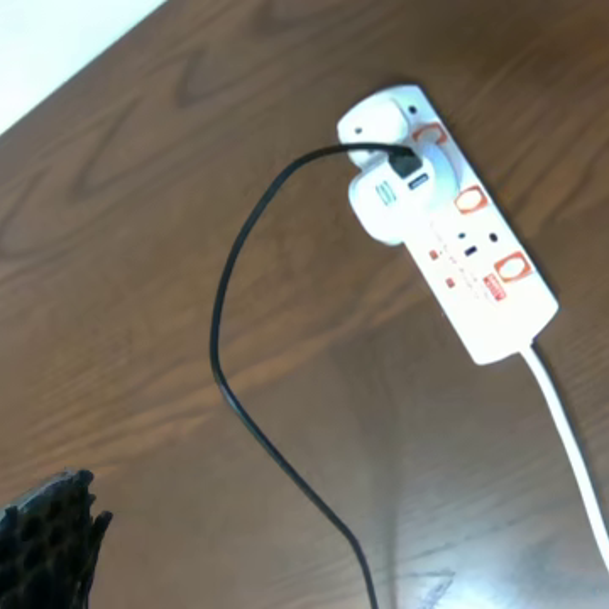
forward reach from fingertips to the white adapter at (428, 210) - 10.9 inches.
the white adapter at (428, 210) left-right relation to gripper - Right.
